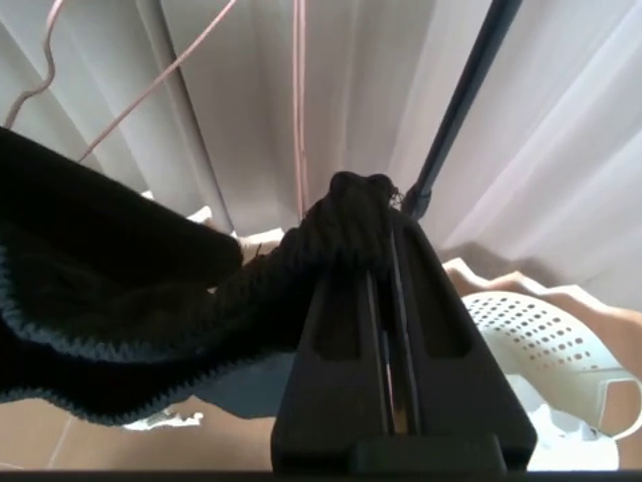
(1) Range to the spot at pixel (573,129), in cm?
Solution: In camera coordinates, the spot at pixel (573,129) has a depth of 73.2 centimeters.
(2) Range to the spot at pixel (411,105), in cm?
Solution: In camera coordinates, the spot at pixel (411,105) has a depth of 74.5 centimeters.
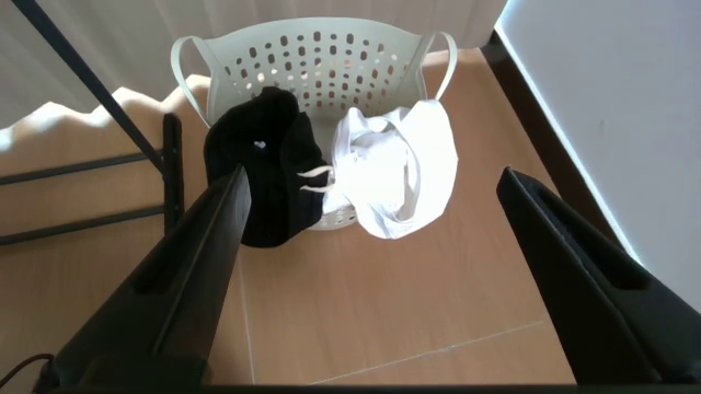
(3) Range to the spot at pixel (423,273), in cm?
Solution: In camera coordinates, the spot at pixel (423,273) has a depth of 81.5 centimeters.
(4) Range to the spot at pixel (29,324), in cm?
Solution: In camera coordinates, the spot at pixel (29,324) has a depth of 72.5 centimeters.
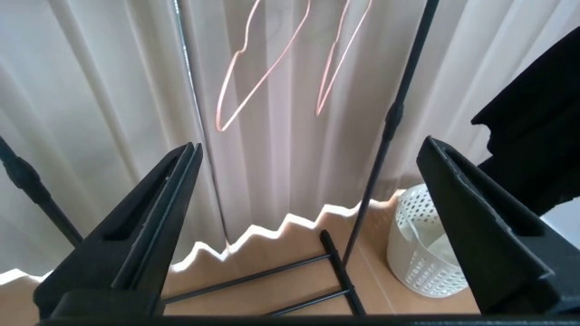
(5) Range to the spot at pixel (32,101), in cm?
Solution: In camera coordinates, the spot at pixel (32,101) has a depth of 68.1 centimeters.
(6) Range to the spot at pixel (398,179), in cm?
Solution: In camera coordinates, the spot at pixel (398,179) has a depth of 139.5 centimeters.
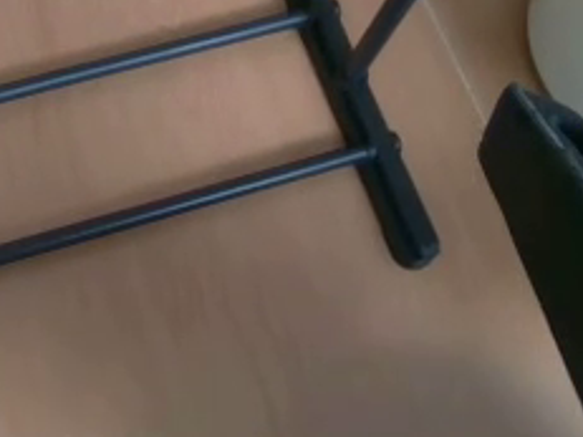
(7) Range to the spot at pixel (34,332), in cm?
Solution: In camera coordinates, the spot at pixel (34,332) has a depth of 75.3 centimeters.
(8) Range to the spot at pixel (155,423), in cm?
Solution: In camera coordinates, the spot at pixel (155,423) has a depth of 75.4 centimeters.
